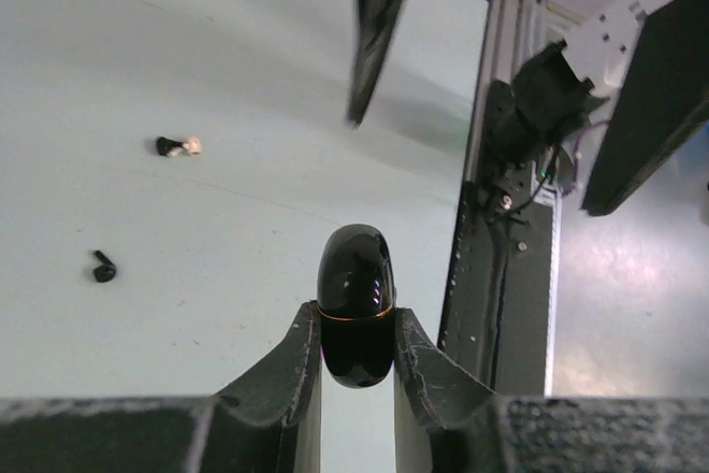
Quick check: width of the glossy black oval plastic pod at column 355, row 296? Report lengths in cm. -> 2.1 centimeters
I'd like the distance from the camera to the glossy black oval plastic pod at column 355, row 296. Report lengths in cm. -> 12.7 centimeters
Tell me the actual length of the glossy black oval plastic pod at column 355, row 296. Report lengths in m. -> 0.050 meters
